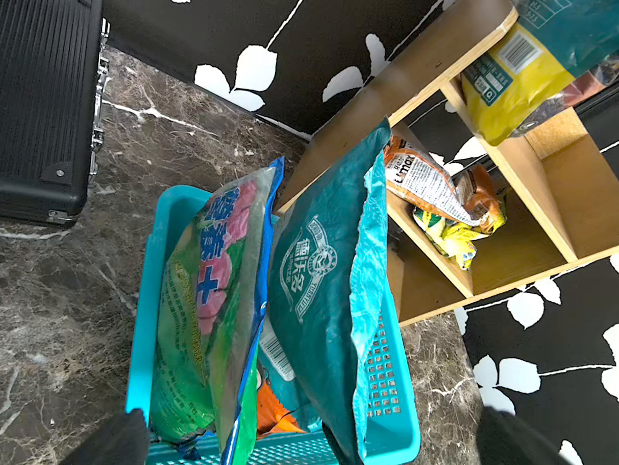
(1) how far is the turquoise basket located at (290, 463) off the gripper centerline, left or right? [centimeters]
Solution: left: 2.3
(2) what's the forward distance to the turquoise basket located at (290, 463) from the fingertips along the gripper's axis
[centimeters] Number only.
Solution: 14.0
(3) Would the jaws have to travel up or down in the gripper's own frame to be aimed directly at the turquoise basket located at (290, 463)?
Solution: down
